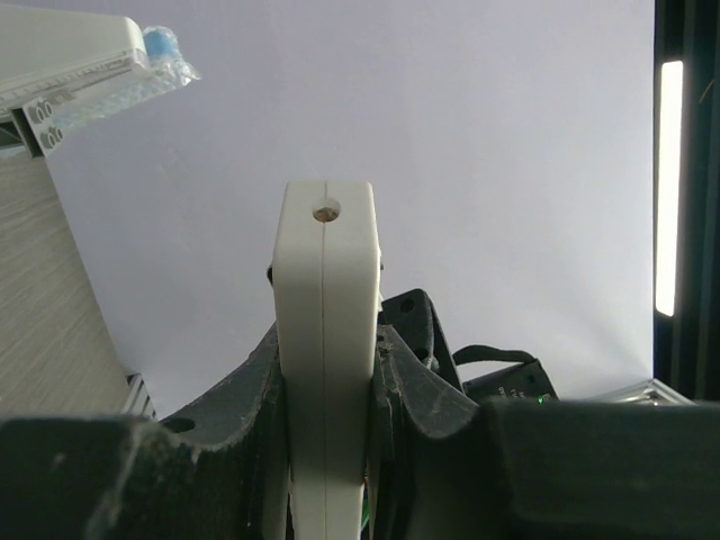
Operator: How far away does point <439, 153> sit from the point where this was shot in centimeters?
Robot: 76.1cm
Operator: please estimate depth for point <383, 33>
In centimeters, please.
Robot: 69.4cm
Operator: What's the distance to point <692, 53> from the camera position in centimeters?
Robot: 200.9cm
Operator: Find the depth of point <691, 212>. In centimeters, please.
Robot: 220.4cm
